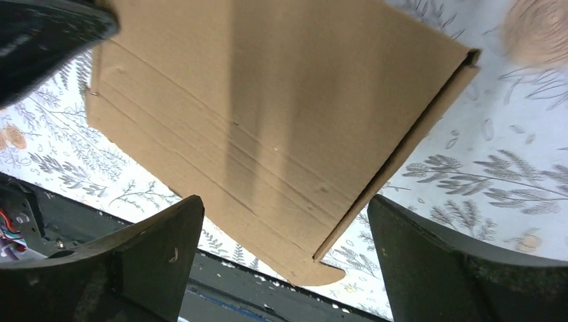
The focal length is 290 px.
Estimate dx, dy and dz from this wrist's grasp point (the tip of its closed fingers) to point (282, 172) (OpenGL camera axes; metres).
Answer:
(-0.002, 0.014, -0.018)

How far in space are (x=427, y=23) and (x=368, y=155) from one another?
0.258 feet

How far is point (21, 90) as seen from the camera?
15.6 centimetres

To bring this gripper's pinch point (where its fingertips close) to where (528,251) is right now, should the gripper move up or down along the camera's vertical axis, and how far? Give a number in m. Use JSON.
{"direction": "down", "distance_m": 0.037}

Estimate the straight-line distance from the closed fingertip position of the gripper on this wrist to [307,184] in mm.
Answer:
20

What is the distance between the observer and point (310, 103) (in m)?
0.147

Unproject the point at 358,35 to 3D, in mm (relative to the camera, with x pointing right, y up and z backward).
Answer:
(32, 57, -127)

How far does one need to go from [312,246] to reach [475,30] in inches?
5.79

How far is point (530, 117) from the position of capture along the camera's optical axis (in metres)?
0.154

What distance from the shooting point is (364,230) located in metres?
0.218

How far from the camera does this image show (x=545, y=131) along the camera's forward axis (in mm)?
154

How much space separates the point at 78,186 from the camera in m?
0.318

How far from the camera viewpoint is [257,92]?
157mm

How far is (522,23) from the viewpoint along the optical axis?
0.139 m

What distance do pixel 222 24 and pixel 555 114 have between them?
0.181 meters

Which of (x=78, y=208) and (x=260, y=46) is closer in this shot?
(x=260, y=46)

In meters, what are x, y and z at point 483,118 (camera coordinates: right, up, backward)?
(0.111, 0.026, -0.162)

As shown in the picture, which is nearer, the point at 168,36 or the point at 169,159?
the point at 168,36

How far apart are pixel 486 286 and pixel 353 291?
0.675ft

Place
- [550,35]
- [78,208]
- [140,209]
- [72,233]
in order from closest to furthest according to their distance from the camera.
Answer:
[550,35], [140,209], [78,208], [72,233]

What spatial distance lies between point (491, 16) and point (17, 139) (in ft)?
1.443

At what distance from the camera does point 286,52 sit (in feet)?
0.472

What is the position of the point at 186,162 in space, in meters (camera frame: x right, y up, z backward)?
(-0.068, 0.001, -0.196)

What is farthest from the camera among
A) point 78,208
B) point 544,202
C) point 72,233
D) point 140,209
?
point 72,233

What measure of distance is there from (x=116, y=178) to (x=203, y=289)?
149mm

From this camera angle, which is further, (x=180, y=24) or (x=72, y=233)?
(x=72, y=233)

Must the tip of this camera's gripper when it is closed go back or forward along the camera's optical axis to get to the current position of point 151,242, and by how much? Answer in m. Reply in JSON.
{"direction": "back", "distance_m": 0.057}
